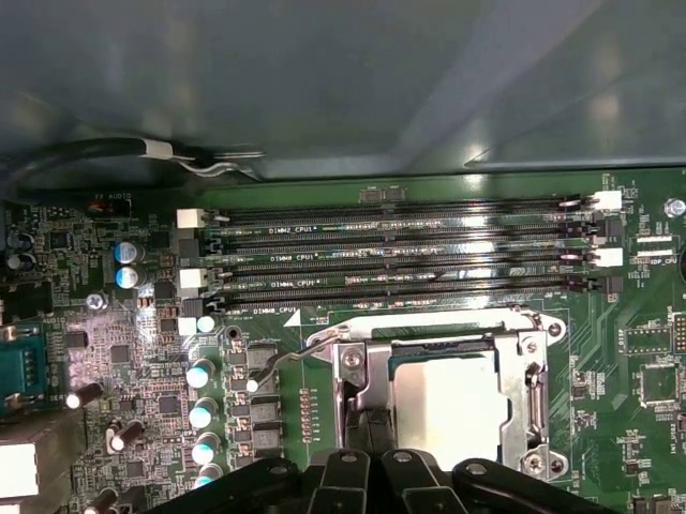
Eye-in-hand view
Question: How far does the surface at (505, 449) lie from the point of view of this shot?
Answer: About 16.5 centimetres.

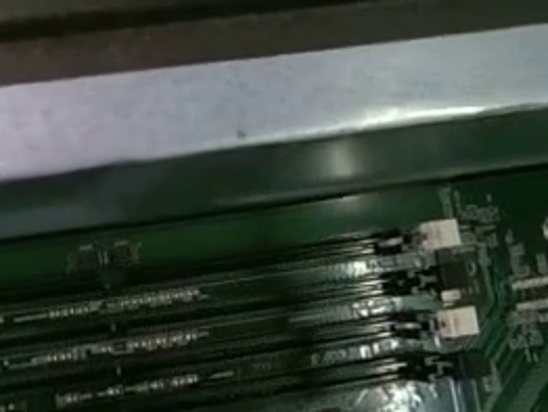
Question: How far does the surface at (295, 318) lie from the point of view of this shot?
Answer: About 21.2 centimetres.

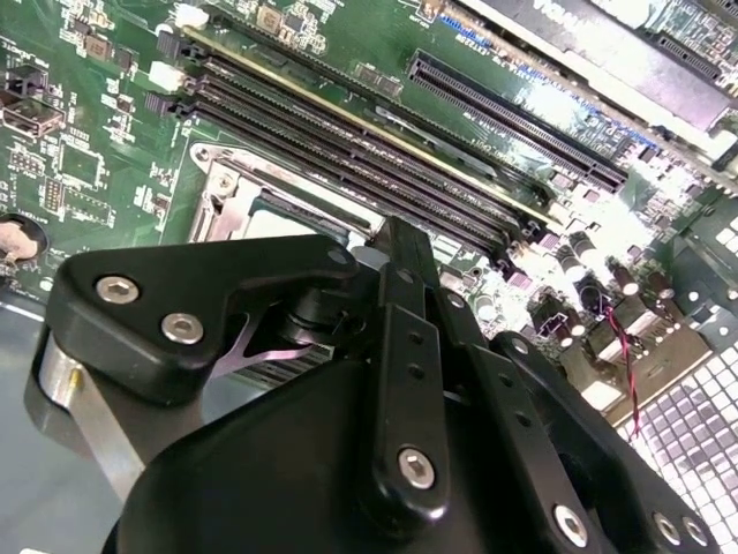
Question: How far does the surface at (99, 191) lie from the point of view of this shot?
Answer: About 19.6 centimetres.

